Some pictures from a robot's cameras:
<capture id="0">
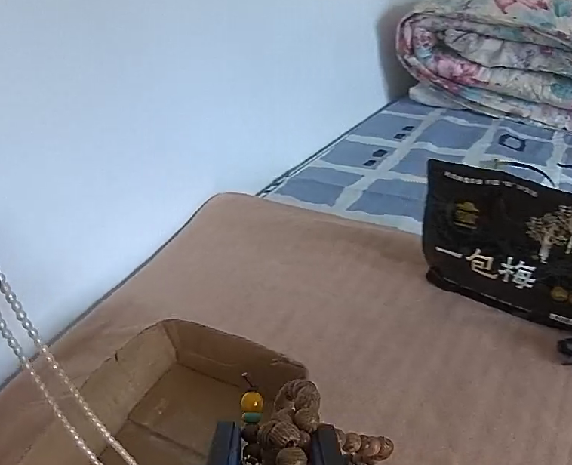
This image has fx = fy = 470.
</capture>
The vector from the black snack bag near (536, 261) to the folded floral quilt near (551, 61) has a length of 71.4 centimeters.
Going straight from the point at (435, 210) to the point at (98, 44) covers 43.0 centimeters.
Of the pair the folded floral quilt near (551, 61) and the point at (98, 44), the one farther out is the folded floral quilt near (551, 61).
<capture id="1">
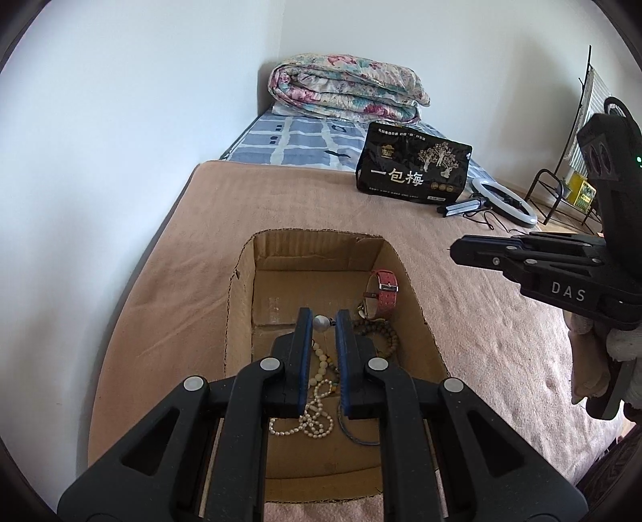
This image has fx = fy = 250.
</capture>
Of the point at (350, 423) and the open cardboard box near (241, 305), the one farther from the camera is the open cardboard box near (241, 305).
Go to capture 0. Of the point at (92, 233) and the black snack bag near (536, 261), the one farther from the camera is the point at (92, 233).
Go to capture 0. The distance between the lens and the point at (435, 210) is 46.9 centimeters.
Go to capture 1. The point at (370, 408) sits 6.4 centimeters from the camera.
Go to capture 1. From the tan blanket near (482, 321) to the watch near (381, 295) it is 18.7 centimeters.
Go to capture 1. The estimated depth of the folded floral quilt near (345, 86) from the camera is 89.9 centimeters.
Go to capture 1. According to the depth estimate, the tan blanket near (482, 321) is 28.9 centimeters from the camera.
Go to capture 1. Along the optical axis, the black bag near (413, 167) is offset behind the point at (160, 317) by 21.6 centimeters.
